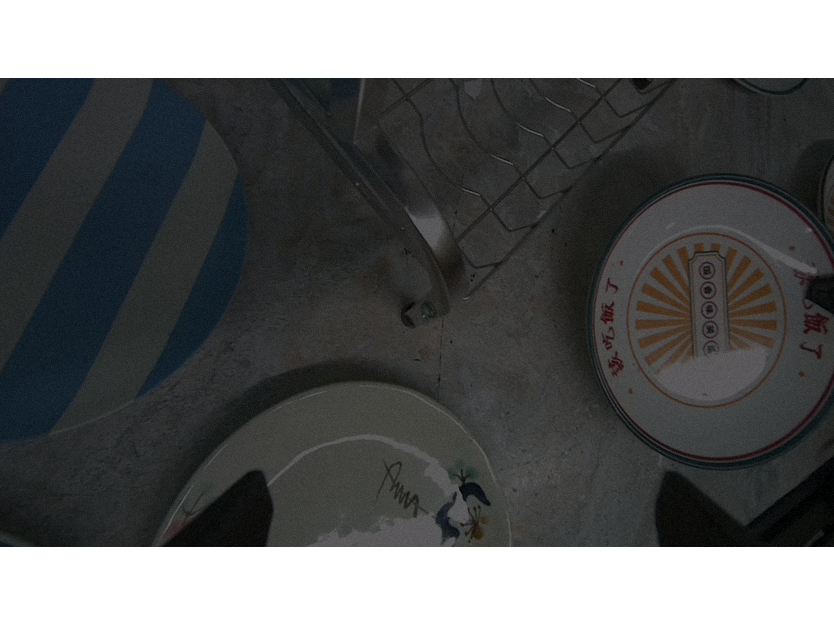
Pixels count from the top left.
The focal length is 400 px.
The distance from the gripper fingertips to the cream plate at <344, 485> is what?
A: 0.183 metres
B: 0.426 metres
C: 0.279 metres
A
